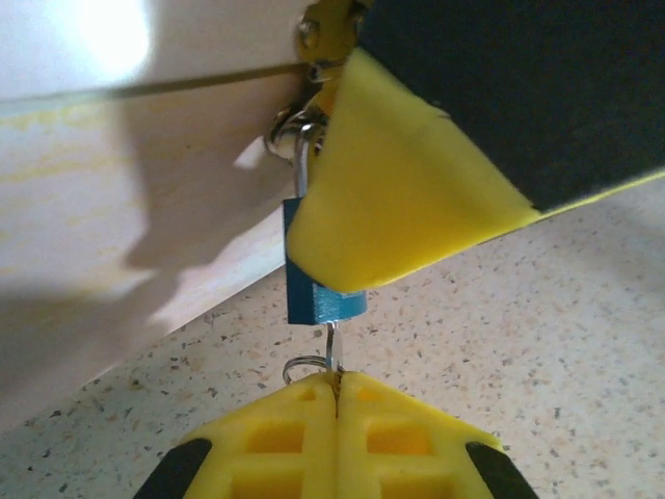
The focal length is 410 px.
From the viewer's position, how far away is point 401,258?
65 millimetres

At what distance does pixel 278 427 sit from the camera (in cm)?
7.2

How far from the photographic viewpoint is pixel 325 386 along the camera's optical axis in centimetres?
8.4

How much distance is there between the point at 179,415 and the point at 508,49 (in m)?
0.138

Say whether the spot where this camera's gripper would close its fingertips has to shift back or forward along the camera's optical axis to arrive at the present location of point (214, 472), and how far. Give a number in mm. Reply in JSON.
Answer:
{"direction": "back", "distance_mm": 36}

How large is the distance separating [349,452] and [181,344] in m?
0.104

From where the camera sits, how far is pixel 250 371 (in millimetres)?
149

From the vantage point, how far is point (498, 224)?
54 mm

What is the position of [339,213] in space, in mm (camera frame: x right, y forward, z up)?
(1, 67, 6)

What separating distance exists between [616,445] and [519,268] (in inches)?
3.56

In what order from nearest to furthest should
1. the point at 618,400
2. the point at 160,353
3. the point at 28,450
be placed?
the point at 28,450 < the point at 160,353 < the point at 618,400

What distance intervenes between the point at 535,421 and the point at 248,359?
0.123 m

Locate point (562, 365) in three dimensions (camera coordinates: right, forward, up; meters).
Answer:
(0.110, 0.191, -0.056)

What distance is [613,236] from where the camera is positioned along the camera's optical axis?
26.3 centimetres

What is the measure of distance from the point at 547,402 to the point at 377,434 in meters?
0.141

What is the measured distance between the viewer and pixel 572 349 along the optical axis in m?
0.198

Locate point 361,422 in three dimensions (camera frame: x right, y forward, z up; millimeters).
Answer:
(5, 69, -30)

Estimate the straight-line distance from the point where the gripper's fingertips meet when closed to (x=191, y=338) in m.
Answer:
0.078

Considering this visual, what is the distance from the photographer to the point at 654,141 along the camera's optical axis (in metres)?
0.045

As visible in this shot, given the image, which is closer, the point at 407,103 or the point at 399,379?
the point at 407,103

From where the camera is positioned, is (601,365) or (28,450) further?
(601,365)

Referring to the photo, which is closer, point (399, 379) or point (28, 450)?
point (28, 450)

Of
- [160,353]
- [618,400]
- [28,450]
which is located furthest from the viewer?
[618,400]

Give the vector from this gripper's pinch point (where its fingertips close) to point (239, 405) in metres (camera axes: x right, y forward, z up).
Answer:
(-0.034, 0.048, -0.021)

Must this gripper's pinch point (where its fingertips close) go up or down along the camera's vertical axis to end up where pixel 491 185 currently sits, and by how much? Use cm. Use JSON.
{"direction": "up", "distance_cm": 4.2}

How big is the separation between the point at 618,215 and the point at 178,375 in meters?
0.296

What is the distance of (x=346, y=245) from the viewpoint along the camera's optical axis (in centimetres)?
6.8
